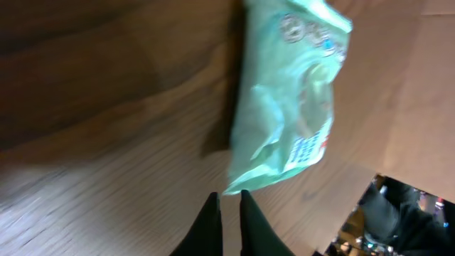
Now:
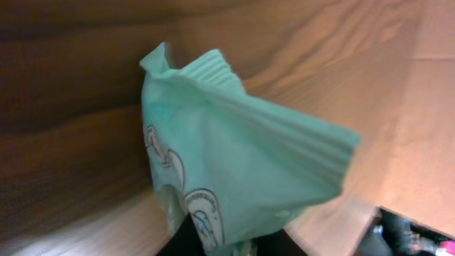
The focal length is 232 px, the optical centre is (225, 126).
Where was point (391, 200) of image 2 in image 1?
[390, 167]
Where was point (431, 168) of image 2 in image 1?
[433, 135]
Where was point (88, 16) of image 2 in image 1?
out of view
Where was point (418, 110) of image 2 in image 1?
[423, 74]
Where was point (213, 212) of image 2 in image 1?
moved
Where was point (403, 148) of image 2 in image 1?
[405, 116]
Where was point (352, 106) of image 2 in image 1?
[337, 84]
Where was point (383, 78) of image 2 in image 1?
[379, 46]
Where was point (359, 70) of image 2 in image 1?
hidden
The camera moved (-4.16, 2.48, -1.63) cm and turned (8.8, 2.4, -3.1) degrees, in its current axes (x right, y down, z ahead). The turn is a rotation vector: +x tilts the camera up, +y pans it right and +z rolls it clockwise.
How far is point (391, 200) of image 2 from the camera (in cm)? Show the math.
Match in image 1: (390, 167)
Lens distortion: small
Without the rotation = (390, 167) rotated by (-8.8, -2.4, 3.1) degrees = (379, 212)
Parallax in x = 379 - 391 = -12 px
Pixels from centre = 379 - 225 = 154 px
Depth = (focal length * move right - pixels from centre * move ahead) / parallax = (232 * (-4.16) - 154 * (-1.63)) / (-12) = (-965.12 - (-251.02)) / (-12) = -714.1 / (-12) = 59.5 cm
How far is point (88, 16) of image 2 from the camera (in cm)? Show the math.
Match in image 1: out of view, so can't triangulate
Estimated depth ~ 7.4 cm
